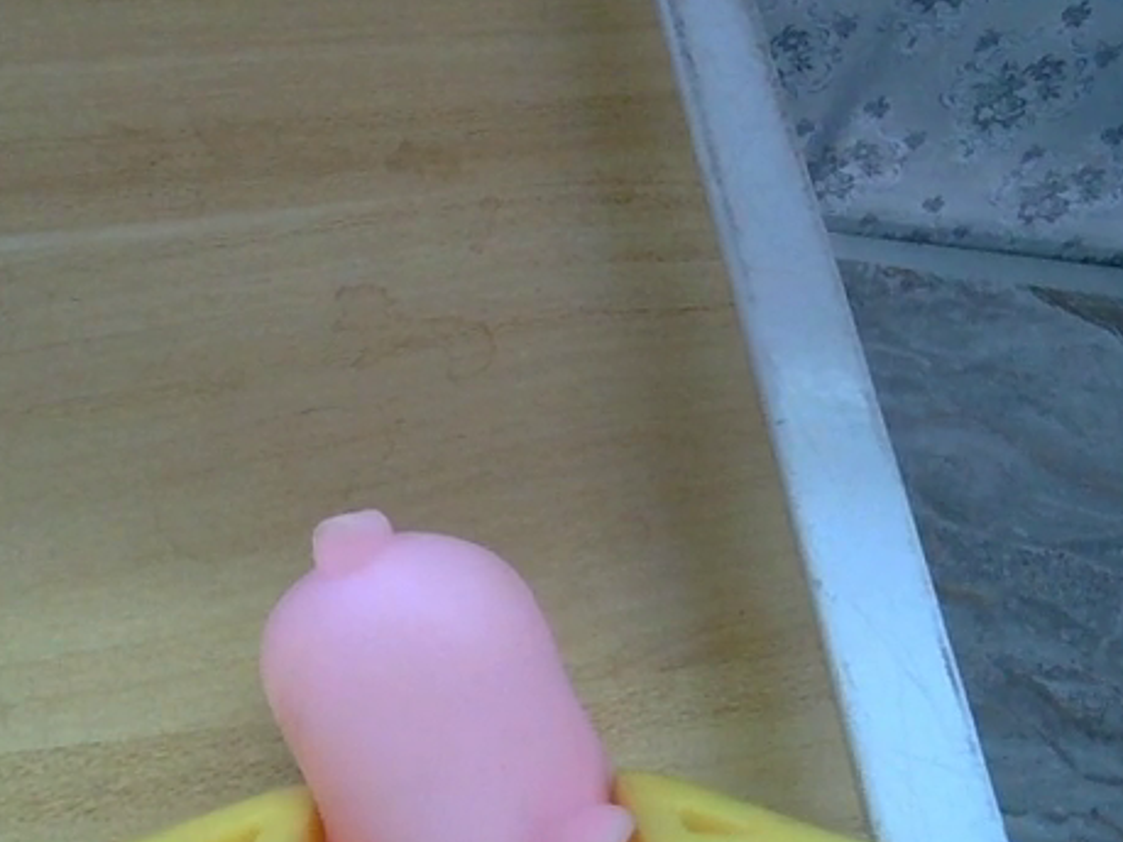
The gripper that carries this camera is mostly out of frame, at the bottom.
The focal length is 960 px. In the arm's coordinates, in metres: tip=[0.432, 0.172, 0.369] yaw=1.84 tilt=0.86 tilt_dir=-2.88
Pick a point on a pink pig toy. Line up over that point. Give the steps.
Pink pig toy: at (436, 725)
Going straight down, the gripper lands at: (469, 825)
Error right in the image ~ -0.003 m
Error up in the image ~ 0.006 m
Image right, in the arm's axes = (cos(yaw), sin(yaw)) = (cos(1.84), sin(1.84)) = (-0.266, 0.964)
Image up, in the arm's axes = (-sin(yaw), cos(yaw)) = (-0.964, -0.266)
Move = error right * image right + error up * image up = -0.003 * (-0.266, 0.964) + 0.006 * (-0.964, -0.266) = (-0.005, -0.004) m
New position = tip + move = (0.432, 0.172) + (-0.005, -0.004) = (0.427, 0.168) m
Distance to move = sqrt((-0.005)**2 + (-0.004)**2) = 0.006 m
Lined up before moving (within 0.02 m)? 0.006 < 0.02, so yes
